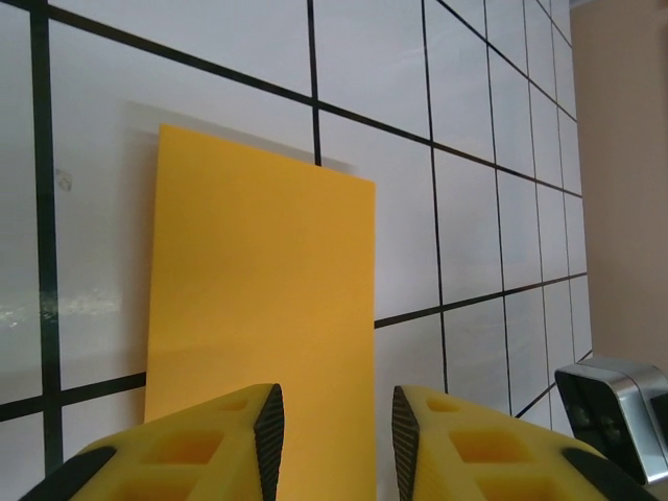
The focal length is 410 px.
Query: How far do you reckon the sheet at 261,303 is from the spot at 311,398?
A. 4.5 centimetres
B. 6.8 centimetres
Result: A. 4.5 centimetres
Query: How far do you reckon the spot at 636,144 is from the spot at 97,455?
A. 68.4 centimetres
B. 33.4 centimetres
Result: A. 68.4 centimetres
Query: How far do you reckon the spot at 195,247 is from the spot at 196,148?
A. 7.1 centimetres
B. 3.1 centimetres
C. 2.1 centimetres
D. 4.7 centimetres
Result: B. 3.1 centimetres
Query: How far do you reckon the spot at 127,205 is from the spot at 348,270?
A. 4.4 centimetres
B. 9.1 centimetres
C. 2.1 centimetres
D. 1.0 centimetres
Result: B. 9.1 centimetres
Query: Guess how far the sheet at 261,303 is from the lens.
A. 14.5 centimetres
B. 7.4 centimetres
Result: A. 14.5 centimetres
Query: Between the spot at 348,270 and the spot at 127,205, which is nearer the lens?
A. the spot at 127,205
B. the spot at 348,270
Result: A. the spot at 127,205
